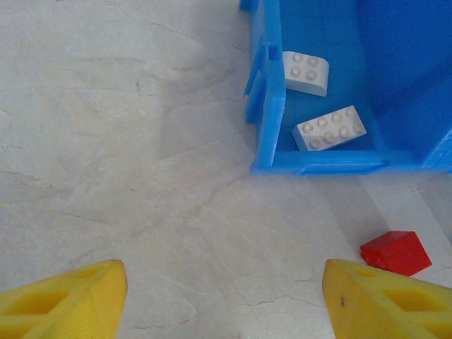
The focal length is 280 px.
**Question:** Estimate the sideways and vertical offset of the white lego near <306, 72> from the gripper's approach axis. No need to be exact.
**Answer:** Right by 9cm and up by 4cm

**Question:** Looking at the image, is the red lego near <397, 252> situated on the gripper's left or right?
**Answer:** Right

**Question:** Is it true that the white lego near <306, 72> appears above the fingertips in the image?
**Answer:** Yes

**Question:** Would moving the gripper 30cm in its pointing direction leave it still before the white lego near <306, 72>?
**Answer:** No

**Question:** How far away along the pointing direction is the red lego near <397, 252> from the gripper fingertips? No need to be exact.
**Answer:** Approximately 12cm

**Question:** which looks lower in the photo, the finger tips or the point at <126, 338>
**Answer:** The point at <126, 338>

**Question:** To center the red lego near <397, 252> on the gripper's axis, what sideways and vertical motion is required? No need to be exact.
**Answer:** Right by 15cm and down by 10cm

